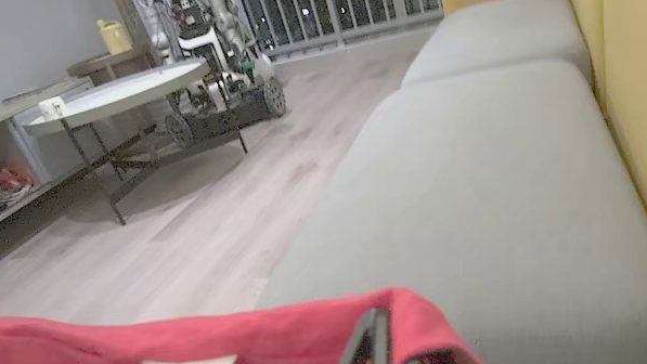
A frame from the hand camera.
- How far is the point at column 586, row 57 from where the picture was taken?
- roughly 1.5 m
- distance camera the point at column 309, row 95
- roughly 3.6 m
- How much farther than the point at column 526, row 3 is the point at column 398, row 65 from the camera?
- roughly 1.4 m
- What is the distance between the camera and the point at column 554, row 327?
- roughly 0.5 m
